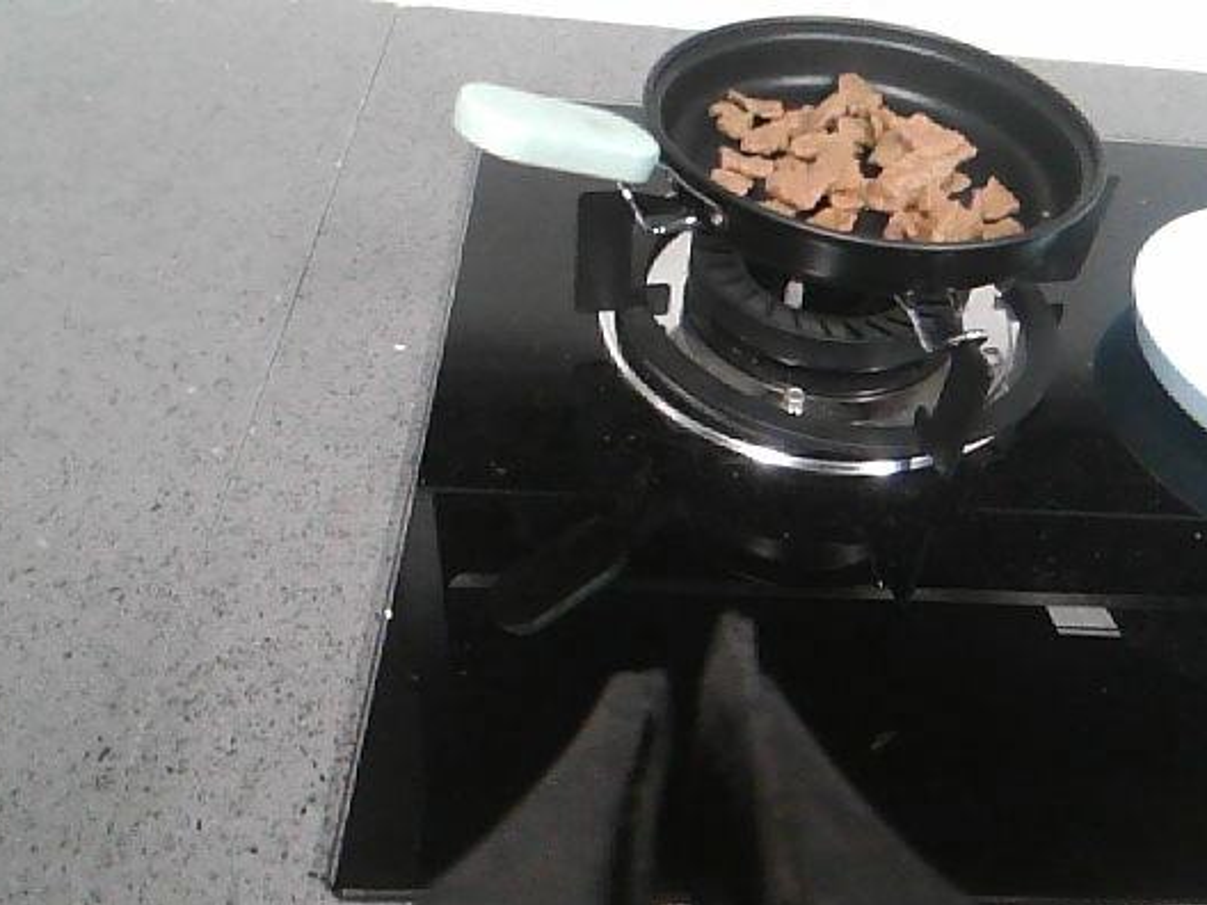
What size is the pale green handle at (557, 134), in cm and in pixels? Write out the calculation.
True span ≈ 6.1 cm
Edge pixels: (456, 112), (657, 157)
Apparent span = √((657 - 456)² + (157 - 112)²) = 206 px
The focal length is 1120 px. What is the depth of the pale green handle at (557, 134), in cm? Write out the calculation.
Depth = focal length × true span / apparent span = 1120 × 6.1 / 206 = 33.2 cm
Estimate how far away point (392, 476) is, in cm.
38.5
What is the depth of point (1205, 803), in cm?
32.1
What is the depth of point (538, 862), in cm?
8.1
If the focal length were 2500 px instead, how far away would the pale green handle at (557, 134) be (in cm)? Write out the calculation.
Depth = focal length × true span / apparent span = 2500 × 6.1 / 206 = 74.0 cm
